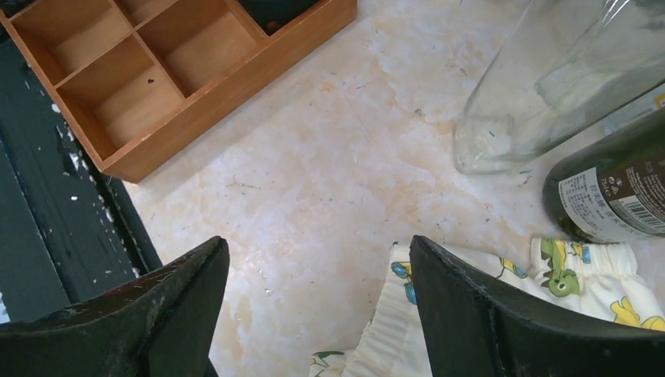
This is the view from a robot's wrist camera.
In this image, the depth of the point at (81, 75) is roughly 31.8 cm.
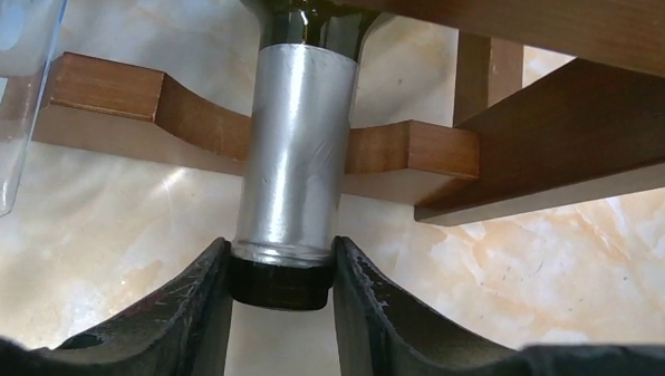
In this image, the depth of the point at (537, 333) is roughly 18.7 cm.
